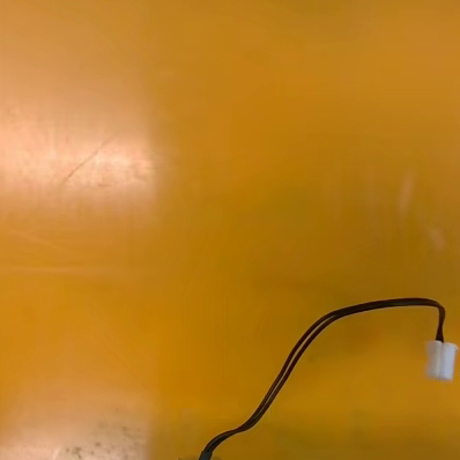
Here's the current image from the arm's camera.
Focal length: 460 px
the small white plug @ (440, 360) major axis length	1.0 cm
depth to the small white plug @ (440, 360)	12.0 cm
